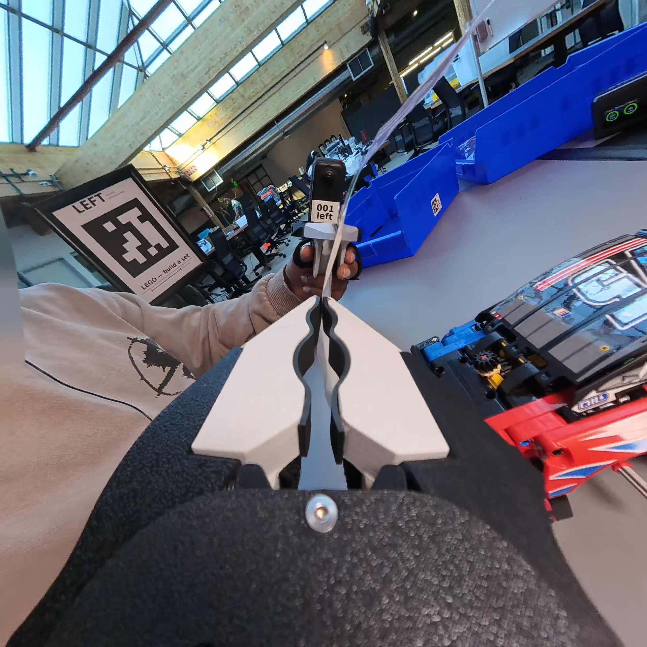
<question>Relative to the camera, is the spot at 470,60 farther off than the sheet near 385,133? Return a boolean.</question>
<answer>True</answer>
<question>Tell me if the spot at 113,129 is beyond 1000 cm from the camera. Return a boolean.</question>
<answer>False</answer>
